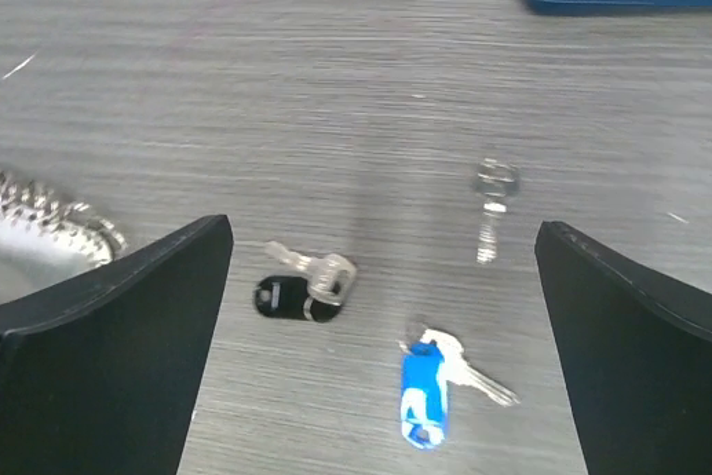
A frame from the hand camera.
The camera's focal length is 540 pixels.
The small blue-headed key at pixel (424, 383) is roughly 2.3 cm across.
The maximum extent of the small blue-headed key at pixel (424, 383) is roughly 4.9 cm.
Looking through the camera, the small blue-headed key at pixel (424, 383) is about 25.9 cm away.
